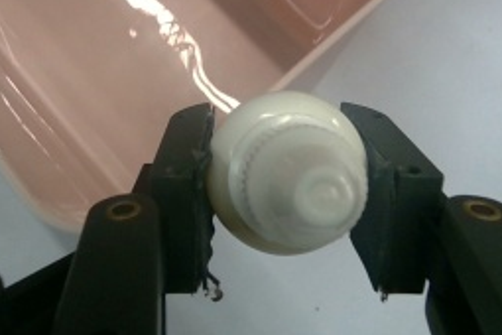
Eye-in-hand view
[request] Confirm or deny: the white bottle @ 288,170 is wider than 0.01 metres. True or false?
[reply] True.
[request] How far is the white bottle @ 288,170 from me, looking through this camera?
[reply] 7.4 centimetres or so.
